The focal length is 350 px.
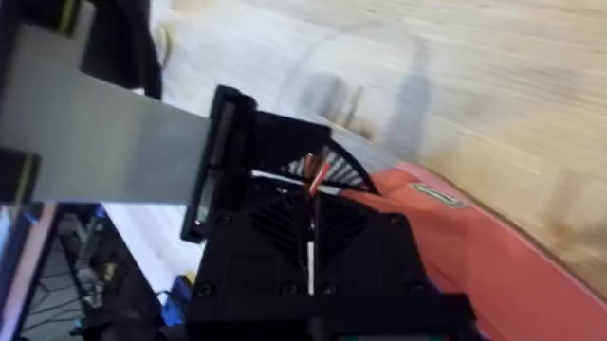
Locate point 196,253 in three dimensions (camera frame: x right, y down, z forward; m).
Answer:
(-0.154, 0.122, 0.480)

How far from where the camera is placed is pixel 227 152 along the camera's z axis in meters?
0.22

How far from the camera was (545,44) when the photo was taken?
10.14 inches

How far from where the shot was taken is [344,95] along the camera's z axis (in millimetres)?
364

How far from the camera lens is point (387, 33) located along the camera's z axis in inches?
13.52

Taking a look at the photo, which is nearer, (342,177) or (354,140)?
(342,177)

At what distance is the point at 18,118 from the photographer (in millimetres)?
120

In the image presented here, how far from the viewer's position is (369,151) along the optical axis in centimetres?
33.5

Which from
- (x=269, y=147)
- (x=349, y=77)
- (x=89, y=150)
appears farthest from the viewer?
(x=349, y=77)

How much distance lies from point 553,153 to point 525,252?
76 millimetres

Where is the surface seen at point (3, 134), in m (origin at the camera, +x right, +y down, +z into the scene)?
(-0.102, -0.010, 0.116)

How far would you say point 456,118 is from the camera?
0.29 meters

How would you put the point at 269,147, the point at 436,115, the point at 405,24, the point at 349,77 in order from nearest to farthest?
1. the point at 269,147
2. the point at 436,115
3. the point at 405,24
4. the point at 349,77

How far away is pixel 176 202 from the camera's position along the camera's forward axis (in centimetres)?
20.1

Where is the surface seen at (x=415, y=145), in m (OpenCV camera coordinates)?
(0.096, -0.018, 0.308)

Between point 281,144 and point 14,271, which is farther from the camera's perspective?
point 14,271

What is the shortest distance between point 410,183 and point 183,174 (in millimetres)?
160

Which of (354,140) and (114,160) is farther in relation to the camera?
(354,140)

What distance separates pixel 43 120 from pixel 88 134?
0.02 meters

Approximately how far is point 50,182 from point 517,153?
0.28 metres

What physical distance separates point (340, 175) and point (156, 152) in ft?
0.41

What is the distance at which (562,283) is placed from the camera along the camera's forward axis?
0.21 meters
